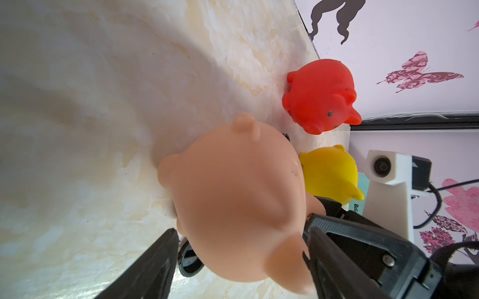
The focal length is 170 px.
Quick one: gripper-relative move to the red piggy bank located at x=320, y=99, all three components (mm)?
Answer:
right 119 mm / up 29 mm / forward 192 mm
The yellow piggy bank located at x=330, y=168: nearer than 200 mm to the end effector's fingertips?
Answer:
no
